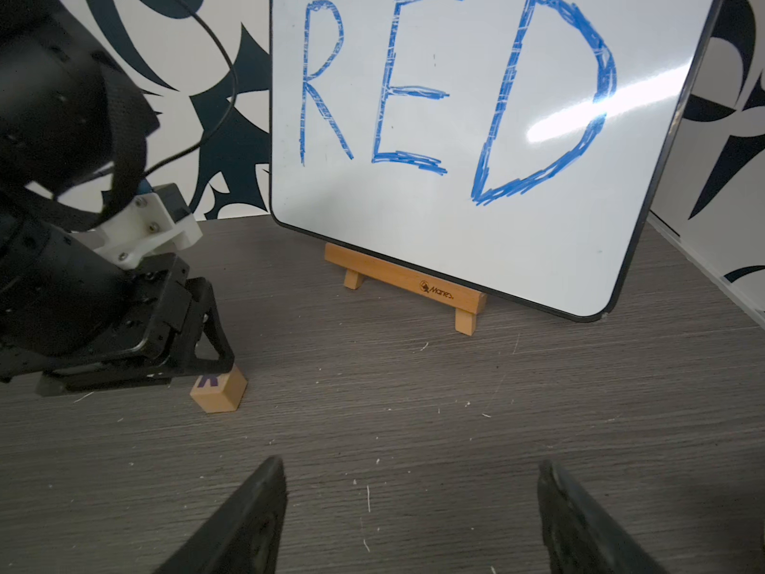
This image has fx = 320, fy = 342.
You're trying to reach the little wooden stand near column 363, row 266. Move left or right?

left

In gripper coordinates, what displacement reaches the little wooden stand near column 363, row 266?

6.9 cm left, 4.9 cm down and 26.5 cm forward

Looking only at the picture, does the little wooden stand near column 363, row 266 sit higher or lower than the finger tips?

higher

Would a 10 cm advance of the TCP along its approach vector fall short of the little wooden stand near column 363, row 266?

yes

